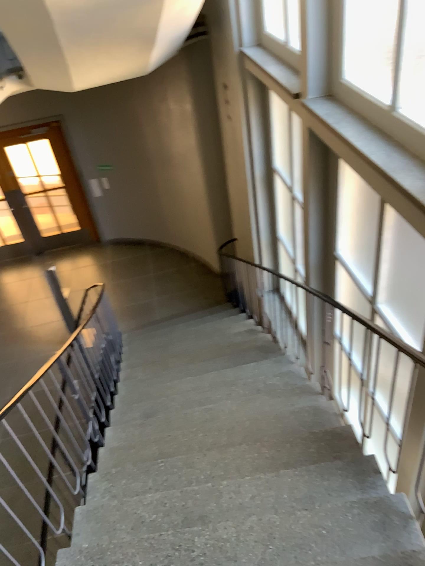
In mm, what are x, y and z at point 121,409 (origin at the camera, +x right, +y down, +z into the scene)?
(-732, 1079, 3854)

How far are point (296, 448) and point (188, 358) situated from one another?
2164 millimetres

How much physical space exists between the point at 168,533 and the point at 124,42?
3456mm

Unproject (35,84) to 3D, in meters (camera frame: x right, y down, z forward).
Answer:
(-1.66, -1.82, 4.46)

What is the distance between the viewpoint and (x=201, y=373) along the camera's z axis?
4.32 meters

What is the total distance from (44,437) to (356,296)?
7.06ft

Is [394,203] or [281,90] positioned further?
[281,90]

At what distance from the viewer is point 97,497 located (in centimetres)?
262

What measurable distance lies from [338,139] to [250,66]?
74.0 inches

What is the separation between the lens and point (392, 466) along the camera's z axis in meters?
2.64

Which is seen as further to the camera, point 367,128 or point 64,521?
point 367,128

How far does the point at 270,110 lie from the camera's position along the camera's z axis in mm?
4195

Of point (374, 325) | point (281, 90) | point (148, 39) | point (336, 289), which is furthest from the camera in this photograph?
point (148, 39)

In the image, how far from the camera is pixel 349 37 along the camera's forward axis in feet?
8.69

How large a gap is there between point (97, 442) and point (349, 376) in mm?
1944

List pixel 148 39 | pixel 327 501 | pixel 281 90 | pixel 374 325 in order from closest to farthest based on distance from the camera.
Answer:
pixel 327 501
pixel 374 325
pixel 281 90
pixel 148 39

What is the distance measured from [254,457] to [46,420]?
3.88 feet

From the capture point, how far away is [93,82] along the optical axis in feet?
14.9

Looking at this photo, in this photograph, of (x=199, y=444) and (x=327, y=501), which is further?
(x=199, y=444)

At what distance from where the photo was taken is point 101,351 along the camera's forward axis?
4.30 metres

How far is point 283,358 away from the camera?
14.2 ft

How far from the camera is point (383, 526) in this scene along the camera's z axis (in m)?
2.06

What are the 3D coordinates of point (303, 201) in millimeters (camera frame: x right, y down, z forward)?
(669, -552, 3443)
